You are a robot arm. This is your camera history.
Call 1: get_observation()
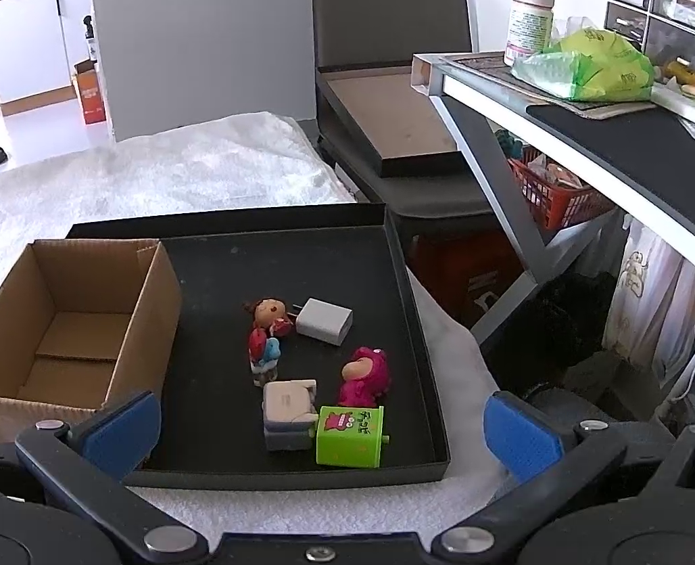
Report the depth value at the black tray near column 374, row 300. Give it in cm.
about 52.8 cm

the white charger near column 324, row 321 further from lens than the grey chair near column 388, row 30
no

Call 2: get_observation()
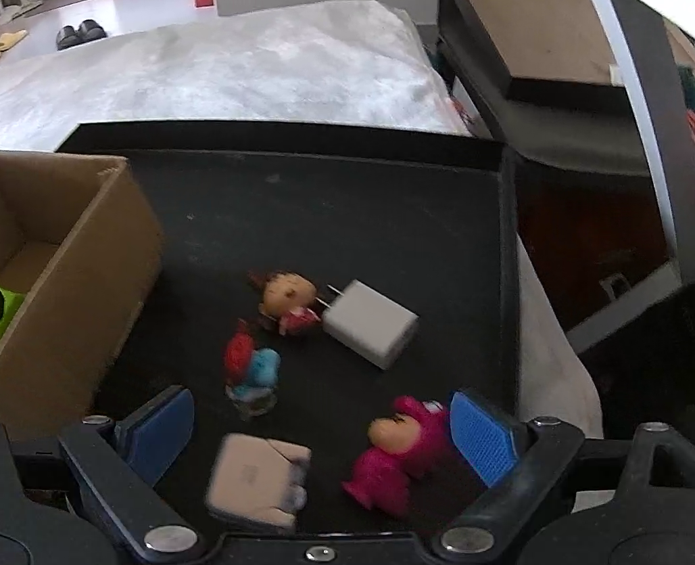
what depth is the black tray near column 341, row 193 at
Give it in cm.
about 39.0 cm

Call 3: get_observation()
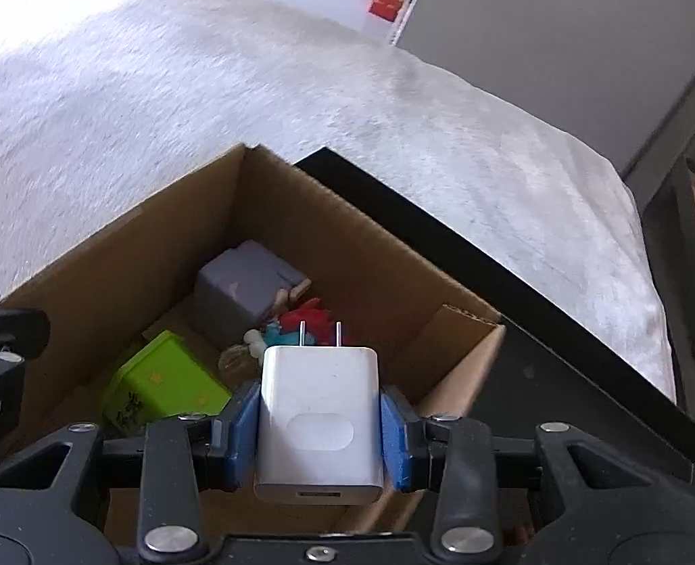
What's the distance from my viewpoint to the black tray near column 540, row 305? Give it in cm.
about 34.1 cm

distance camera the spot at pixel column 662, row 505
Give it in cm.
about 5.8 cm

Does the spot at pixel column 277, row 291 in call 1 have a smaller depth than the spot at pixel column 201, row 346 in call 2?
no

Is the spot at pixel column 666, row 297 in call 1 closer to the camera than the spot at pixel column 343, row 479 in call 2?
no

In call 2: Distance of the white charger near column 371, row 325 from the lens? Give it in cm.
about 29.3 cm

